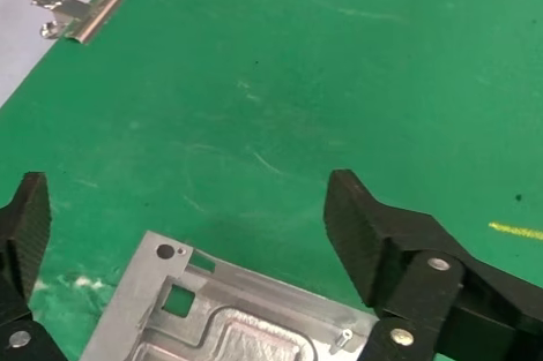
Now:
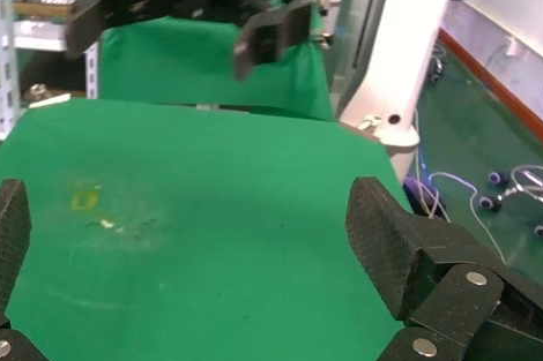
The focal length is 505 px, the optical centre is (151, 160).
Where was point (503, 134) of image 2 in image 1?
out of view
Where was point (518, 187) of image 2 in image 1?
out of view
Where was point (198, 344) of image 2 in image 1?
[515, 68]
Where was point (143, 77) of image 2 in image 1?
out of view
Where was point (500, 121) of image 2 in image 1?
out of view
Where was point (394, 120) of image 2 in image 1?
out of view
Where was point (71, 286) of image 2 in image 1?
out of view
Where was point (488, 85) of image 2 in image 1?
out of view
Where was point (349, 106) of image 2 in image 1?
out of view
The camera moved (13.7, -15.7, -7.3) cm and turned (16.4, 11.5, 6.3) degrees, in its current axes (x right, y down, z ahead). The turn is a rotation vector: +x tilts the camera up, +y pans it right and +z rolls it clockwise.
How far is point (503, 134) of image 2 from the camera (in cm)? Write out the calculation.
Match in image 1: out of view, so can't triangulate
Depth ≈ 270.5 cm
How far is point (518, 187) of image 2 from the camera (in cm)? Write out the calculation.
Match in image 1: out of view, so can't triangulate
Depth ≈ 217.5 cm
